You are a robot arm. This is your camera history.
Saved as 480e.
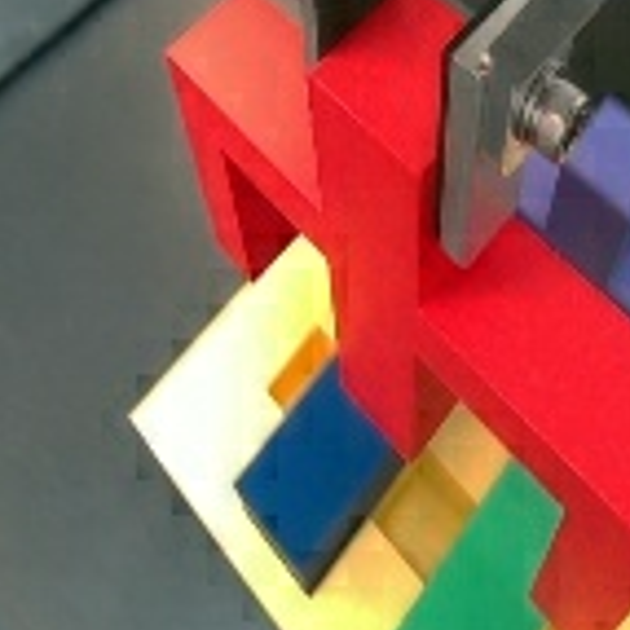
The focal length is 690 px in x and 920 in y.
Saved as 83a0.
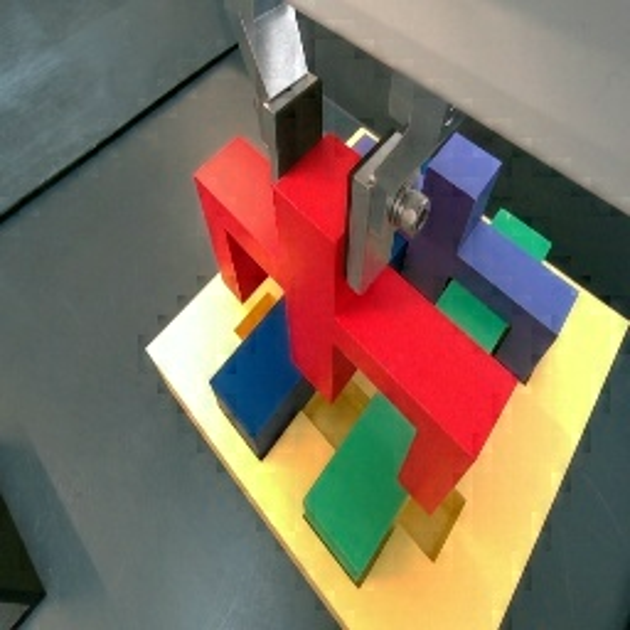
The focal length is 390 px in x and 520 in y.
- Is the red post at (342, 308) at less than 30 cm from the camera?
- Yep
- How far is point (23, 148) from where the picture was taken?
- Around 37.9 cm
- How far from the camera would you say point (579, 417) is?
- Around 22.9 cm
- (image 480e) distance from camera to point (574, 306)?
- Around 15.2 cm
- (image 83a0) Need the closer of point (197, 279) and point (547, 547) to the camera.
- Point (547, 547)
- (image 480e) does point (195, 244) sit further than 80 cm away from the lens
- Nope
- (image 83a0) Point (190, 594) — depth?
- Around 24.4 cm
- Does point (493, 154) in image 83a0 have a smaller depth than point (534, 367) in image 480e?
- Nope
